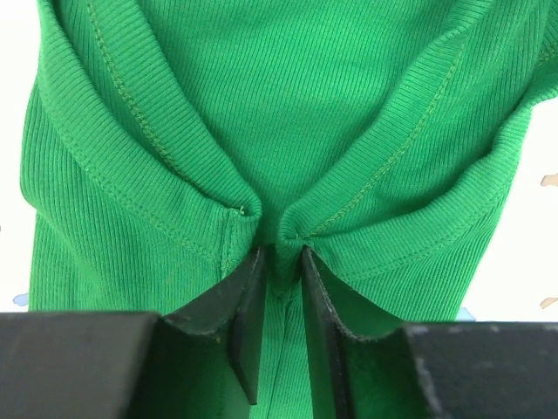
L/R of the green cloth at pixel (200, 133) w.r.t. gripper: Left.
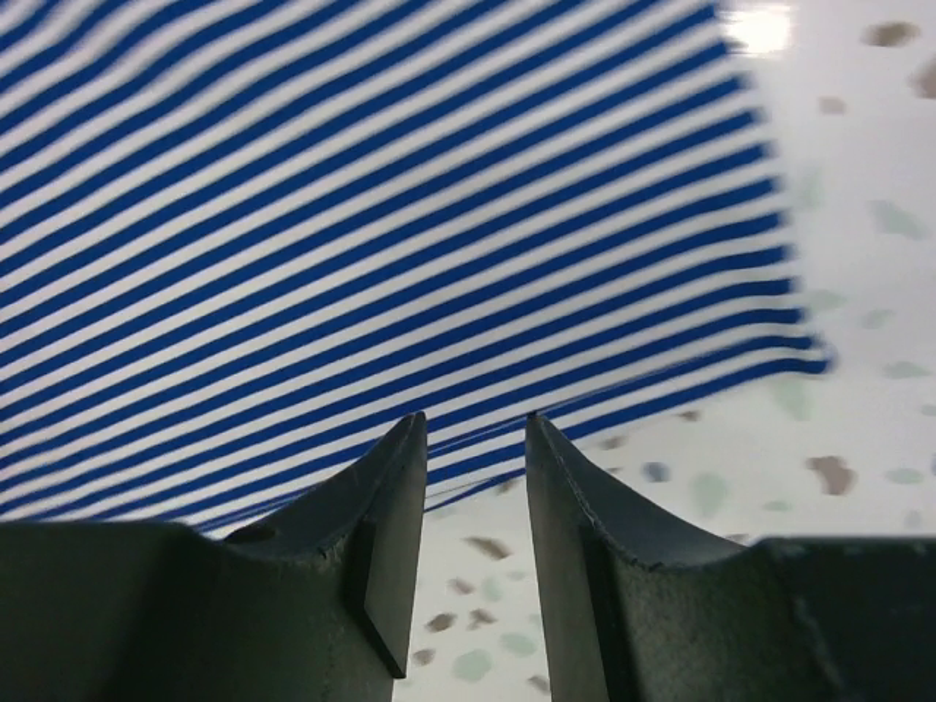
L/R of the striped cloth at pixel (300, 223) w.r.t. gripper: Left.
